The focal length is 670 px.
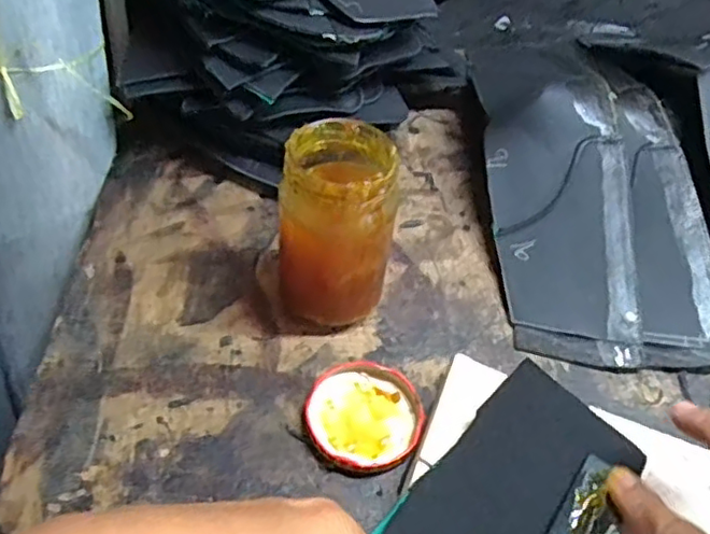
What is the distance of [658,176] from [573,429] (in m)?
0.200

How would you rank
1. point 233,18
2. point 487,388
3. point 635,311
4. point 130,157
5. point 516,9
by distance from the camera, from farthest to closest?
point 516,9, point 130,157, point 233,18, point 635,311, point 487,388

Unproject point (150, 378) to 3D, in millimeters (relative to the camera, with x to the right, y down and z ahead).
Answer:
(-109, 59, 355)

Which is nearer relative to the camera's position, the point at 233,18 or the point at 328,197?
the point at 328,197

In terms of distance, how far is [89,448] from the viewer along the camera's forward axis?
0.326 m

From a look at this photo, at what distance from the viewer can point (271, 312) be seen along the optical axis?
1.276ft

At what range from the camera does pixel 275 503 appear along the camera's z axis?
0.649ft

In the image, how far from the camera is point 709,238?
0.410 meters

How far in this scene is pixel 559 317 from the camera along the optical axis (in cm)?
39.5

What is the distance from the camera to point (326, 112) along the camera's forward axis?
0.459m

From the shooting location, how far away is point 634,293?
0.390 meters

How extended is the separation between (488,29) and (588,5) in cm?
9.3

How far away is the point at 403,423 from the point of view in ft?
1.143

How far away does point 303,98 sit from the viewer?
45.1cm

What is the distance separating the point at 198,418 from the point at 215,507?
0.164 metres

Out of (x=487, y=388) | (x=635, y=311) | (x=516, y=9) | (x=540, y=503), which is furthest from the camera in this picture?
(x=516, y=9)

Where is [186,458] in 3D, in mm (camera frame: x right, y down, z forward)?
(-83, 94, 328)

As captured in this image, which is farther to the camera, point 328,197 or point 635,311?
point 635,311

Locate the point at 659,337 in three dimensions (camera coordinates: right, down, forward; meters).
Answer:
(0.177, 0.041, 0.388)

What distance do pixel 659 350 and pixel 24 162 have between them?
399 millimetres

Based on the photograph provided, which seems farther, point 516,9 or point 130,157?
point 516,9

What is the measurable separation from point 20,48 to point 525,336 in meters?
0.334

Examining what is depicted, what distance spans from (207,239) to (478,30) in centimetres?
37.3
